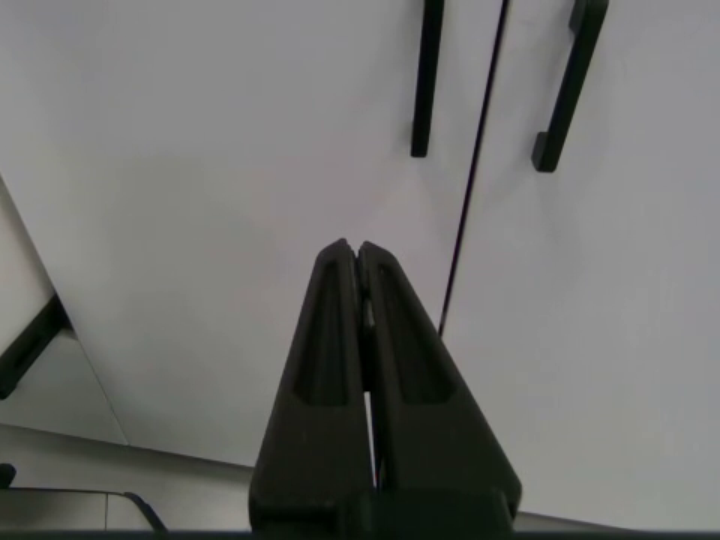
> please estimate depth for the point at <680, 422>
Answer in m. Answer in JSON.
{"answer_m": 0.438}
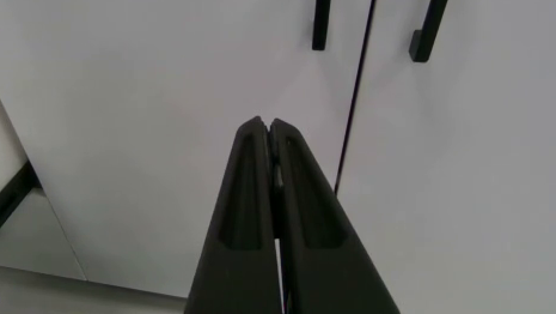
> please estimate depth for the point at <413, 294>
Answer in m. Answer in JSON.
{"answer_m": 0.518}
